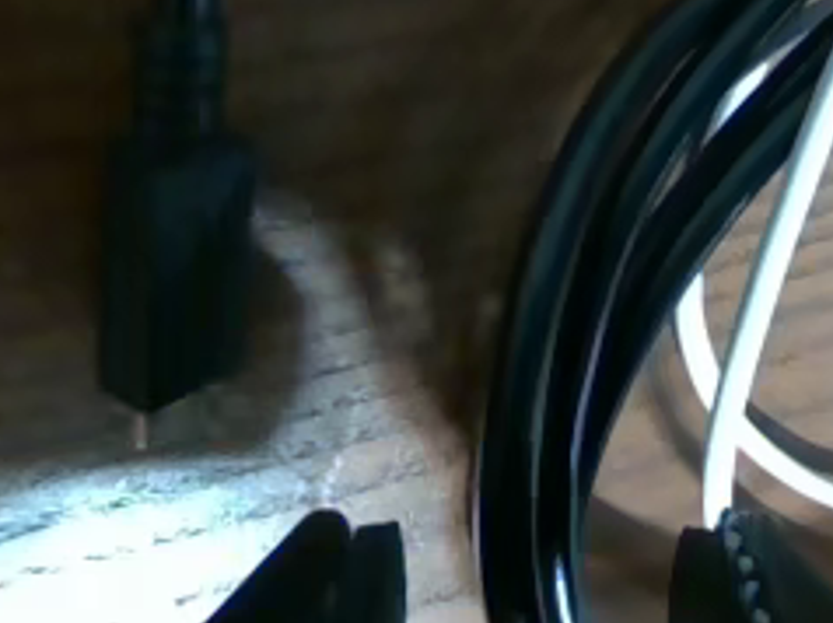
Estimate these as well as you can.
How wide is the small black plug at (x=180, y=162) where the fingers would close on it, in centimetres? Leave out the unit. 1.1
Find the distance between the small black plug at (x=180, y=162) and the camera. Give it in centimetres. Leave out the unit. 8.6
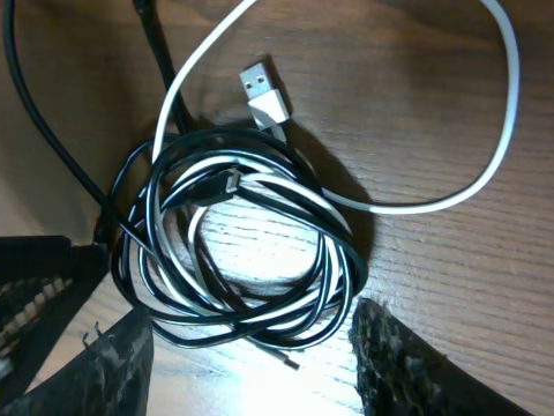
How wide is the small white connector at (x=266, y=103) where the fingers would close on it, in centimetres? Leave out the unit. 1.3
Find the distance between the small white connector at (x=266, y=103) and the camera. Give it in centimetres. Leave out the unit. 15.7
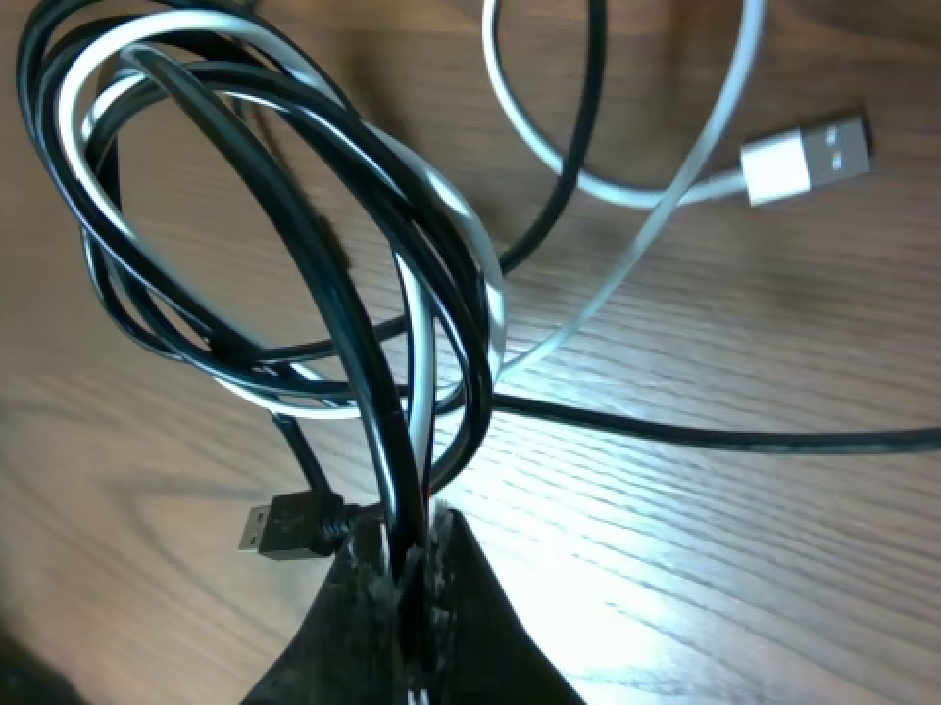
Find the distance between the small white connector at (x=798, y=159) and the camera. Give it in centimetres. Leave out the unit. 15.7
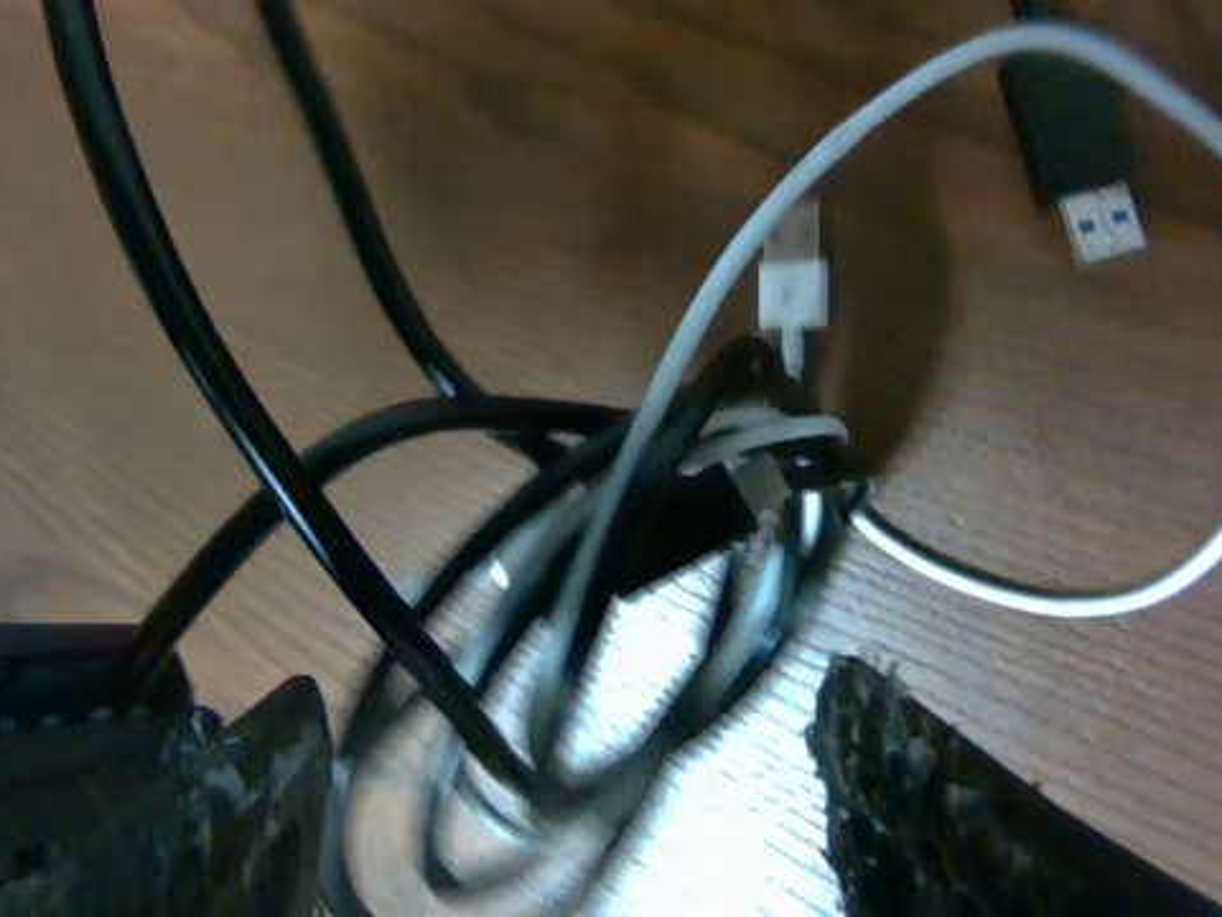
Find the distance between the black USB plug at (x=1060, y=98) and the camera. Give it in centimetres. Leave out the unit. 14.9
